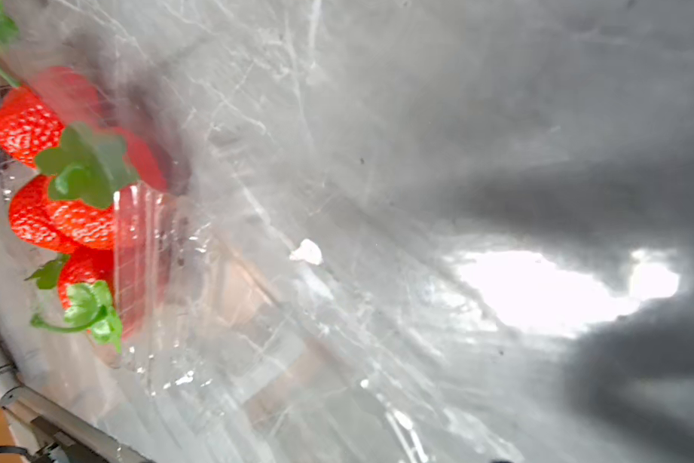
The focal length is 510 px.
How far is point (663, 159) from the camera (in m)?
0.08
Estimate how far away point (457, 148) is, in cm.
10.5
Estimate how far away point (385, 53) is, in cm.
11.0
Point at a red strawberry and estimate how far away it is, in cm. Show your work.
Position in the image: (30, 222)
Edges: (22, 188), (51, 249)
Apparent span = √((51 − 22)² + (249 − 188)²) = 68 px
Actual span ≈ 2.7 cm
Distance from the camera = focal length × actual span / apparent span = 510 × 2.7 / 68 = 20.2 cm
